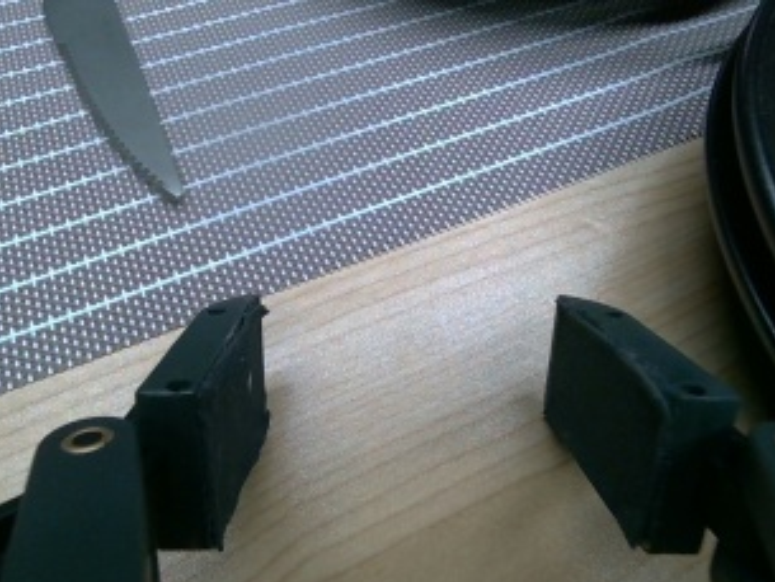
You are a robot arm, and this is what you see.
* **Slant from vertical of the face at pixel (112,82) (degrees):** 89
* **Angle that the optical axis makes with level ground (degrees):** 58
